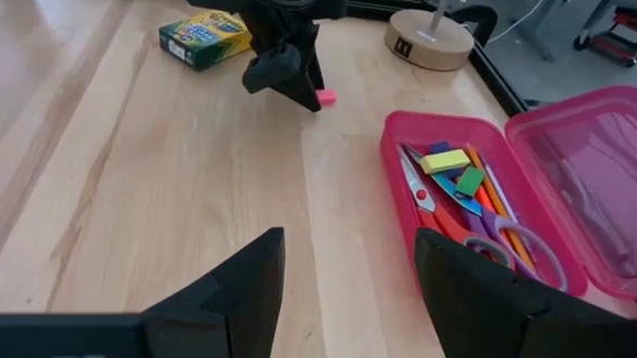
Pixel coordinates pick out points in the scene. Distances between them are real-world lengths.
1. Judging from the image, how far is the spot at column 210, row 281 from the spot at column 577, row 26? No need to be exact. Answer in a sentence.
The distance separating the spot at column 210, row 281 and the spot at column 577, row 26 is roughly 4164 mm.
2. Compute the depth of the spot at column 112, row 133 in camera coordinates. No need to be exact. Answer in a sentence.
The spot at column 112, row 133 has a depth from the camera of 348 mm.
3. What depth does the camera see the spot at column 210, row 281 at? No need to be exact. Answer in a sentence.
From the lens, the spot at column 210, row 281 is about 70 mm away.
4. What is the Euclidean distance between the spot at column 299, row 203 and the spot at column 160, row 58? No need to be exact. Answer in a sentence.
The estimated distance from the spot at column 160, row 58 to the spot at column 299, row 203 is 275 mm.
